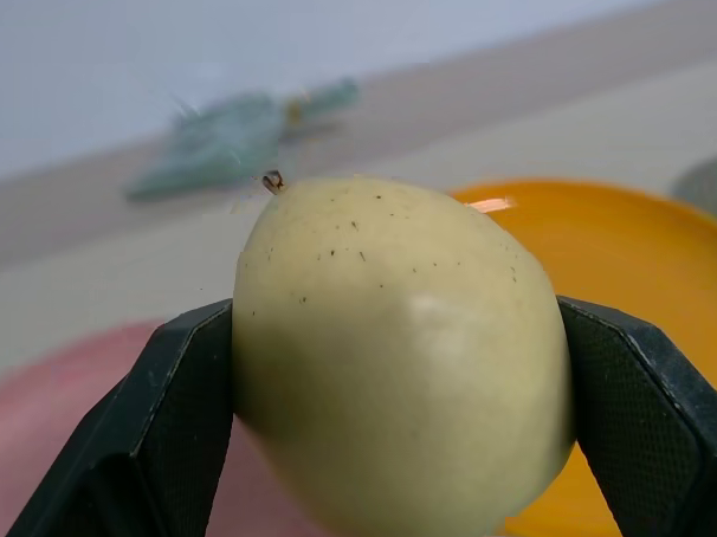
Seen from the camera, the pale yellow pear seen at (401,364) lies at a depth of 7.1 cm.
Seen from the camera, the surface at (400,318) lies at a depth of 7.3 cm.
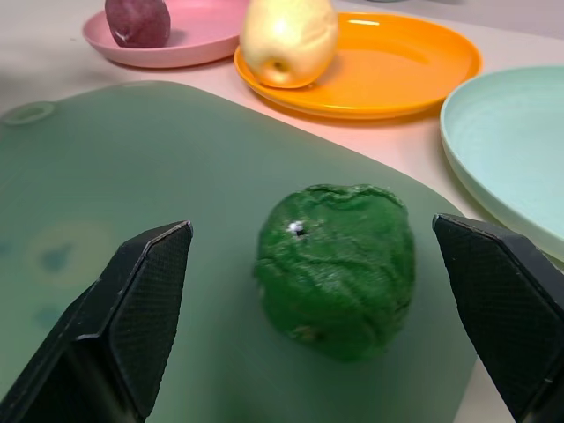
Seen from the camera, the bumpy green toy vegetable seen at (335,270) lies at a depth of 9.8 cm.
Seen from the camera, the surface at (121,410) lies at a depth of 6.1 cm.
